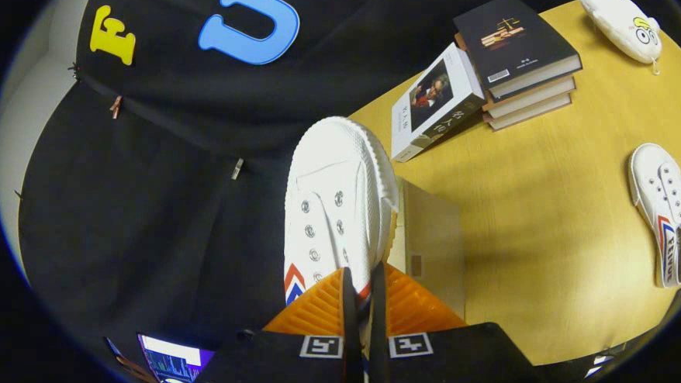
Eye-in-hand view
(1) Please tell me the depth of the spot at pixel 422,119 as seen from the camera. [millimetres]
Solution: The spot at pixel 422,119 sits about 481 millimetres away.
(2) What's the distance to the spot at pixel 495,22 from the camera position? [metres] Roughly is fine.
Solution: Looks like 0.32 metres.
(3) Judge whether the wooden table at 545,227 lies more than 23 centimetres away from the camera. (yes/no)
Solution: Yes
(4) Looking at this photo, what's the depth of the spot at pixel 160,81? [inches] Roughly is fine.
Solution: 32 inches or so.
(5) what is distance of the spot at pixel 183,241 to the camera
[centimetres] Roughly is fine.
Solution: About 96 centimetres from the camera.
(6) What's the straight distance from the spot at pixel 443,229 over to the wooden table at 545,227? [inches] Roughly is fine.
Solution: Around 7 inches.
